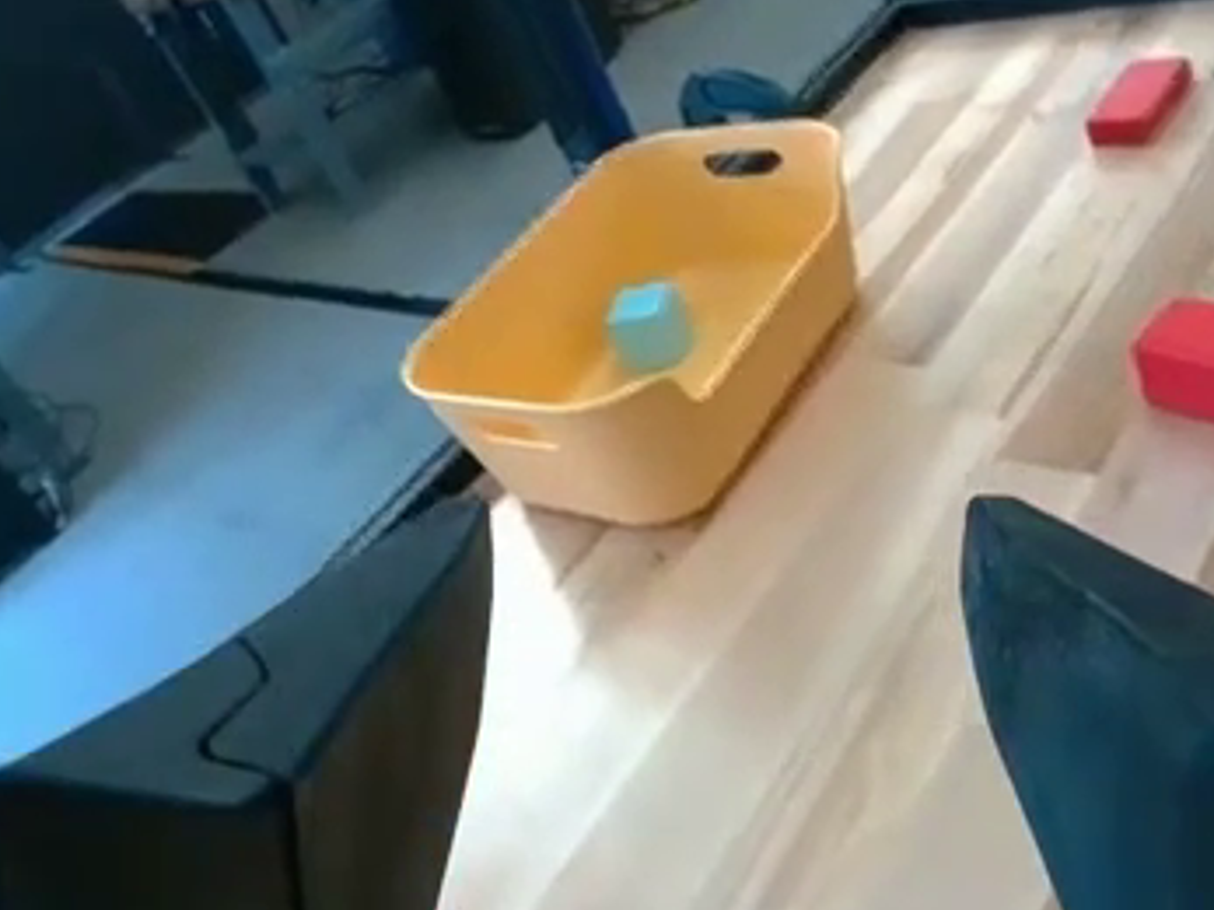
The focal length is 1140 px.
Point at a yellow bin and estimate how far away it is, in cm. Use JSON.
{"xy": [704, 208], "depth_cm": 59.0}
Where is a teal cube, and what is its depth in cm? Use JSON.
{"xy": [648, 327], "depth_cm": 54.7}
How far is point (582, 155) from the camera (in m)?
2.163
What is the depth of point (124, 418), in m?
2.969
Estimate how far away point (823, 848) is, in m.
0.326
